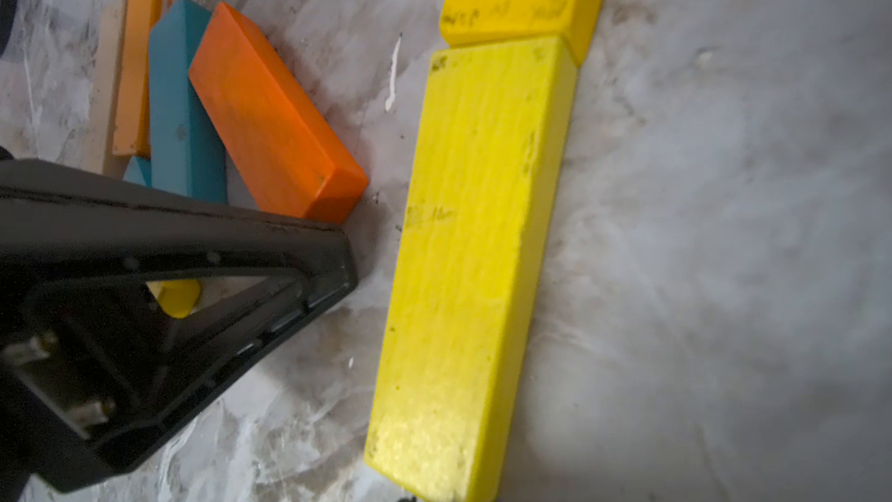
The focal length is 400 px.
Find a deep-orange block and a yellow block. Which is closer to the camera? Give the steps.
Deep-orange block: at (305, 179), depth: about 10.8 cm
Yellow block: at (497, 99), depth: about 7.8 cm
Depths: 7.8 < 10.8
Closer: yellow block
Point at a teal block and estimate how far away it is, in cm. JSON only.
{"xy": [186, 141], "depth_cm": 14.7}
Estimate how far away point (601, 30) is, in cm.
8.2
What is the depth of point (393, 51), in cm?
11.2
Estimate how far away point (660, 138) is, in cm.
7.5
